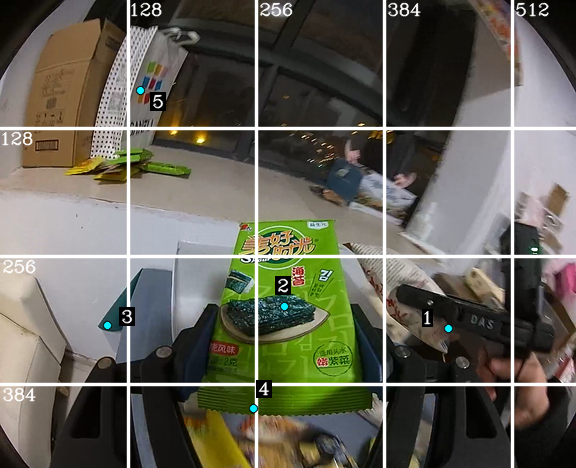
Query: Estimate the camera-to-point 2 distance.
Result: 10.8 cm
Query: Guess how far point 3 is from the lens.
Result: 41.2 cm
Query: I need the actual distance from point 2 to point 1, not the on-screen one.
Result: 16.5 cm
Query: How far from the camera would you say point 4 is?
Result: 7.4 cm
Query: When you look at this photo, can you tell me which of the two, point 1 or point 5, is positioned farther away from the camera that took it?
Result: point 5
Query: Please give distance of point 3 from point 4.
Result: 57.0 cm
